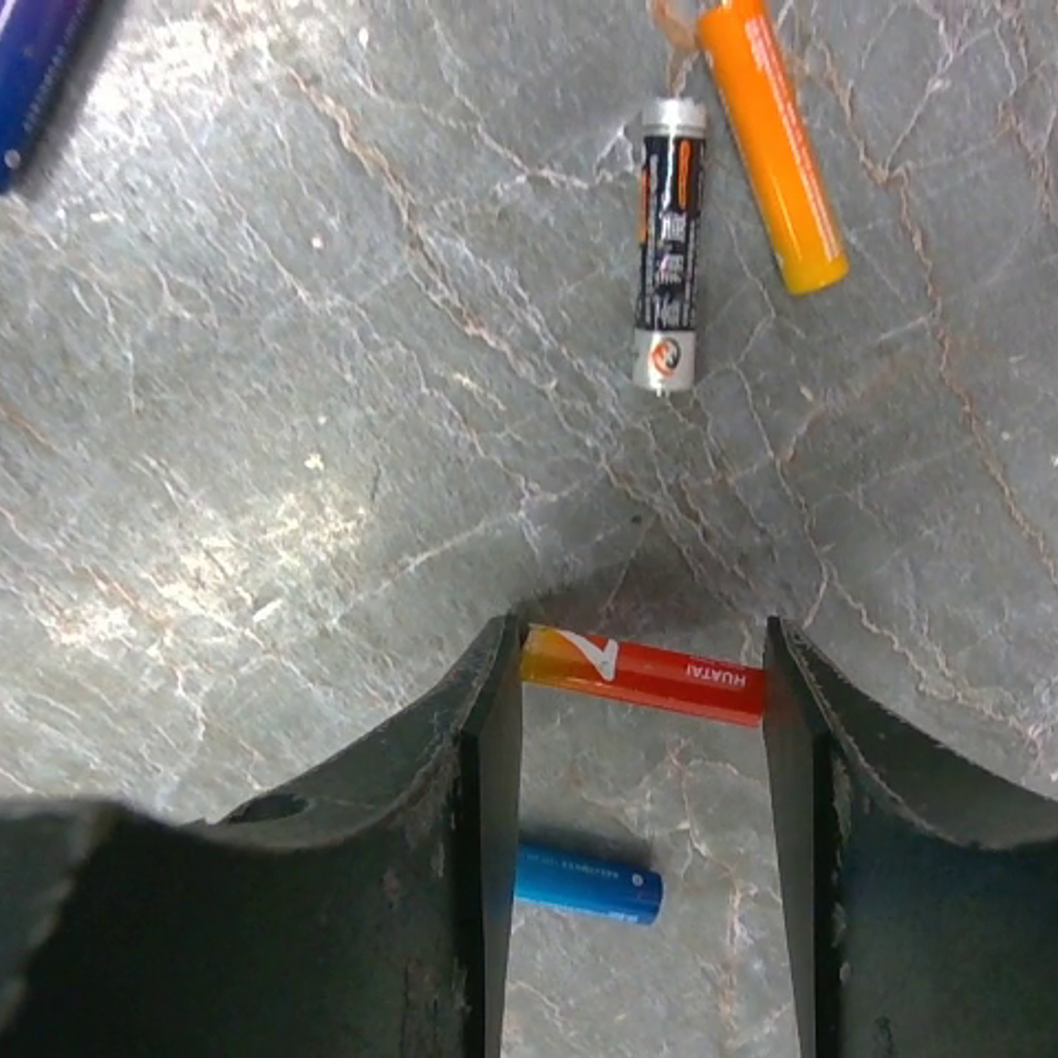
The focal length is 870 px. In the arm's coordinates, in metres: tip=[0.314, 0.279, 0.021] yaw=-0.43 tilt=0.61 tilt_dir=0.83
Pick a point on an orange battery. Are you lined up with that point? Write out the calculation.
Orange battery: at (735, 31)
Spot straight below the gripper: (646, 635)
Gap right in the picture ≈ 0.013 m
Gap up in the picture ≈ 0.093 m
Picture right, in the arm's axes = (cos(yaw), sin(yaw)) = (cos(-0.43), sin(-0.43)) = (0.909, -0.417)
Picture up, in the arm's axes = (-sin(yaw), cos(yaw)) = (0.417, 0.909)
Move = gap right · picture right + gap up · picture up = 0.013 · (0.909, -0.417) + 0.093 · (0.417, 0.909) = (0.051, 0.079) m
New position = tip + move = (0.314, 0.279) + (0.051, 0.079) = (0.365, 0.358) m
Length of the move = √(0.051² + 0.079²) = 0.094 m
Lined up (within 0.02 m)? 0.094 ≥ 0.02, so no
